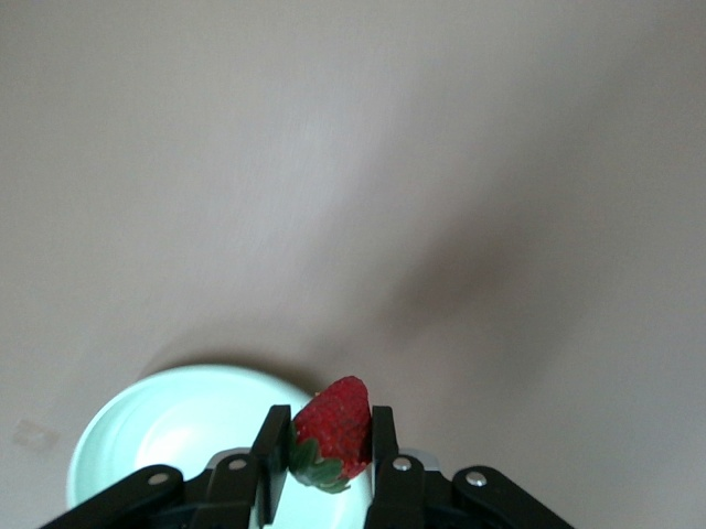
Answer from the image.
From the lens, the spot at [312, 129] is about 26 centimeters away.
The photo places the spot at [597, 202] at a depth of 26 centimeters.
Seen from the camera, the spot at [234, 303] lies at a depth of 28 centimeters.
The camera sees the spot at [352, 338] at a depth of 28 centimeters.
